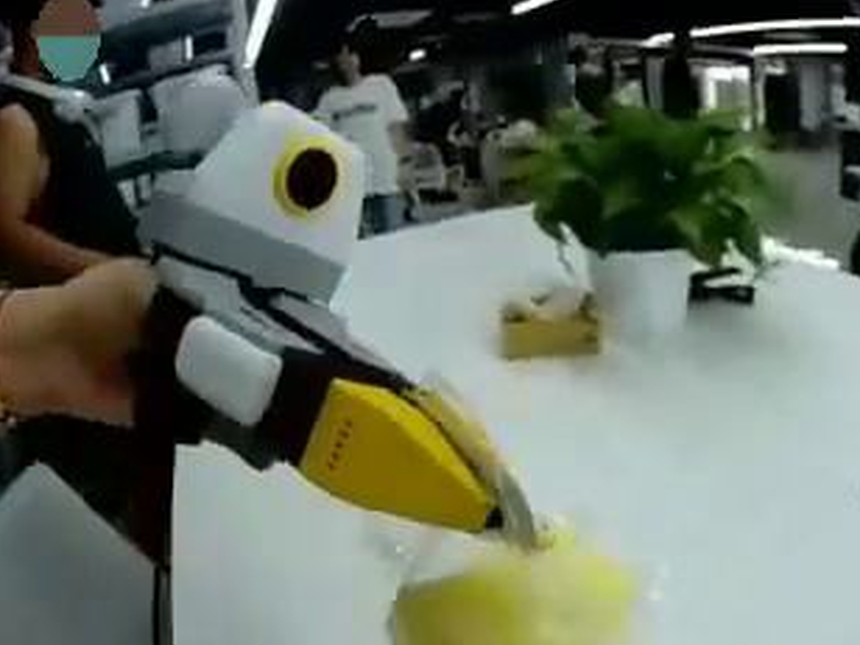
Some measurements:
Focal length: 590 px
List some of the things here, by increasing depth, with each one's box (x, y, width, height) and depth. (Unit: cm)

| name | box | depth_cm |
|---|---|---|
| green potted plant | [514, 103, 273, 235] | 69.6 |
| small yellow box | [500, 296, 100, 64] | 78.3 |

